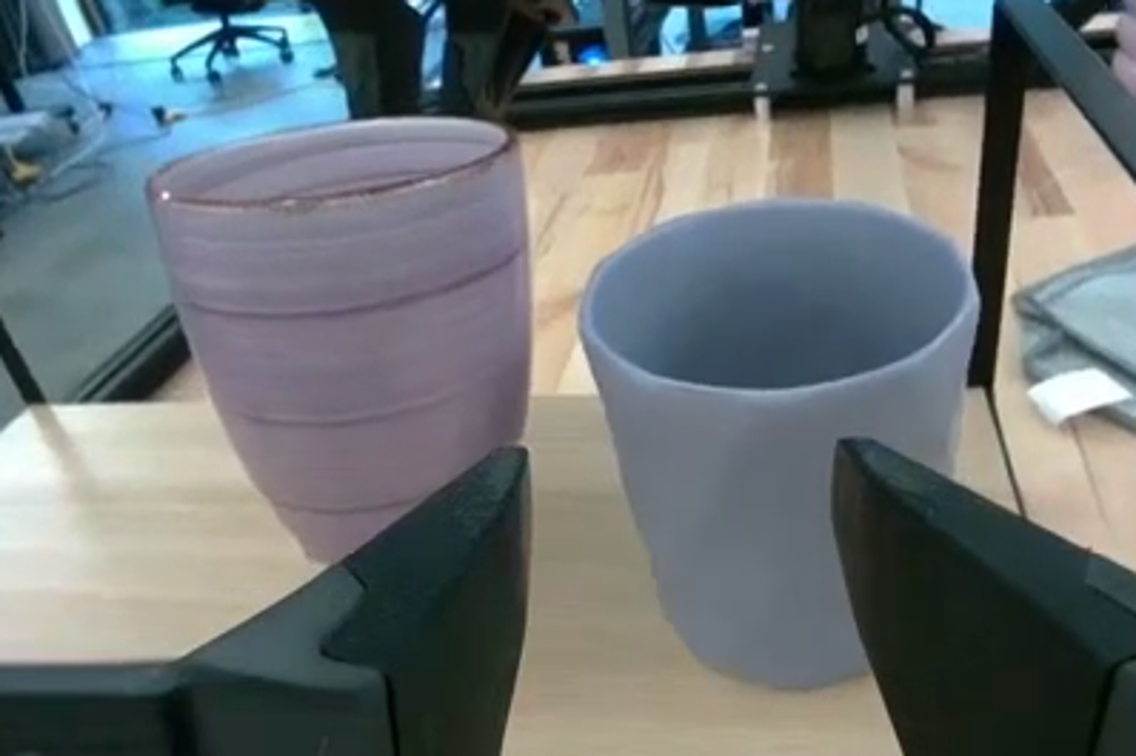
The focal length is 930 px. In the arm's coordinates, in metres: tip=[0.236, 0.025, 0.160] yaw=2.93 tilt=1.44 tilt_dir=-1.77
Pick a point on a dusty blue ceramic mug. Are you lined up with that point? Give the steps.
Dusty blue ceramic mug: pixel (783, 312)
Going straight down, the gripper lands: below the picture
Gap right in the picture: about 0.036 m
Gap up in the picture: about 0.137 m
Picture right, in the arm's axes = (cos(yaw), sin(yaw)) = (cos(2.93), sin(2.93)) = (-0.978, 0.210)
Picture up, in the arm's axes = (-sin(yaw), cos(yaw)) = (-0.210, -0.978)
Move = gap right * picture right + gap up * picture up = 0.036 * (-0.978, 0.210) + 0.137 * (-0.210, -0.978) = (-0.064, -0.126) m
Goal = tip + move = (0.236, 0.025) + (-0.064, -0.126) = (0.172, -0.101) m
Distance to move = sqrt((-0.064)^2 + (-0.126)^2) = 0.141 m
Lined up (within 0.02 m)? 0.141 >= 0.02, so no
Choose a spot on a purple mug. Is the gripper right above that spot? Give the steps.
Purple mug: pixel (343, 226)
Going straight down, the gripper lands: below the picture
Gap right in the picture: about -0.060 m
Gap up in the picture: about 0.087 m
Picture right, in the arm's axes = (cos(yaw), sin(yaw)) = (cos(2.93), sin(2.93)) = (-0.978, 0.210)
Picture up, in the arm's axes = (-sin(yaw), cos(yaw)) = (-0.210, -0.978)
Move = gap right * picture right + gap up * picture up = -0.060 * (-0.978, 0.210) + 0.087 * (-0.210, -0.978) = (0.040, -0.098) m
Goal = tip + move = (0.236, 0.025) + (0.040, -0.098) = (0.276, -0.073) m
Distance to move = sqrt(0.040^2 + (-0.098)^2) = 0.106 m
Lined up (within 0.02 m)? 0.106 >= 0.02, so no
